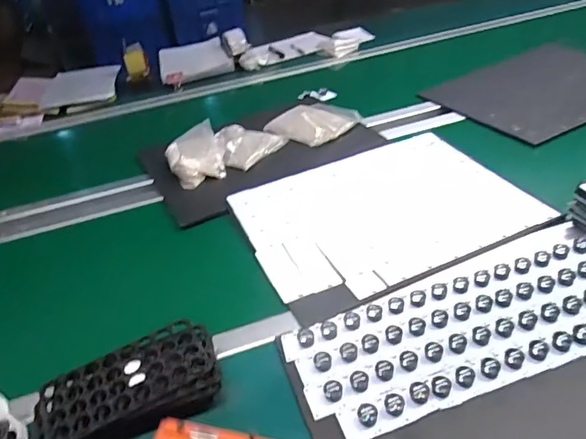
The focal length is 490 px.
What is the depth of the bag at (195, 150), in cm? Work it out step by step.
Endpoints: (196, 124), (223, 178)
True size ≈ 13.0 cm
Apparent size = √((223 − 196)² + (178 − 124)²) = 60 px
Depth = focal length × true size / apparent size = 490 × 13.0 / 60 = 106.2 cm
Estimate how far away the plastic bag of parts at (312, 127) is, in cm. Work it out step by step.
Endpoints: (263, 130), (361, 118)
True size ≈ 23.3 cm
Apparent size = √((361 − 263)² + (130 − 118)²) = 99 px
Depth = focal length × true size / apparent size = 490 × 23.3 / 99 = 115.3 cm
